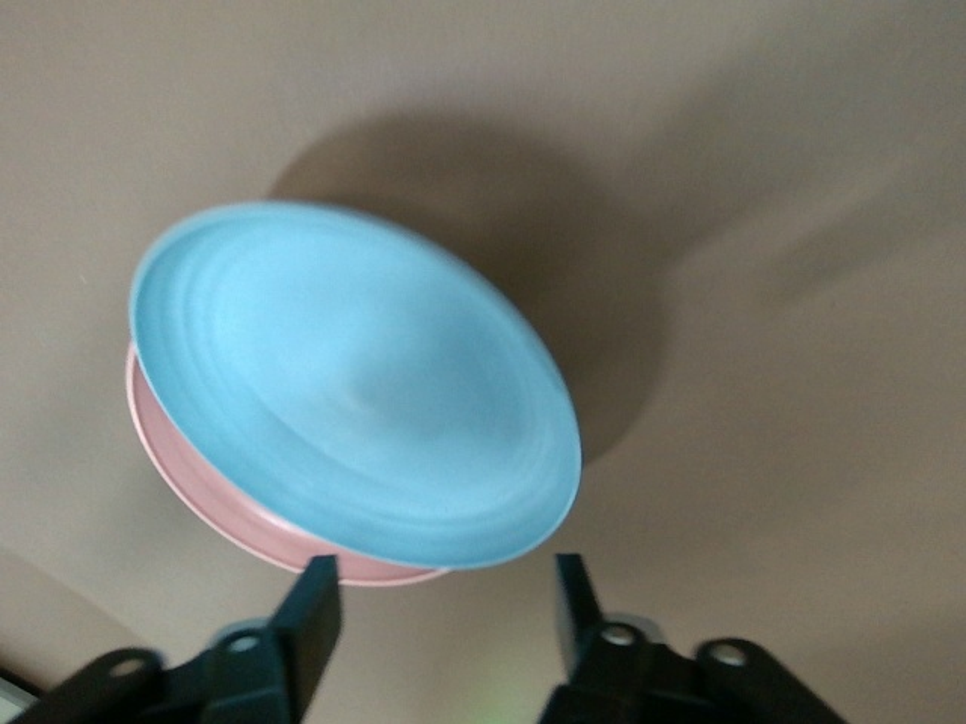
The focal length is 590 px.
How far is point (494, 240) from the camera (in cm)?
24.2
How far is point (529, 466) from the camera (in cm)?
27.0
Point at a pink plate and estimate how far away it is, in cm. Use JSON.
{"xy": [219, 504], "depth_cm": 33.8}
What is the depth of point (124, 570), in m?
0.465
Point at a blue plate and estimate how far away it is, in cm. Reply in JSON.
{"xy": [340, 365], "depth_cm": 27.0}
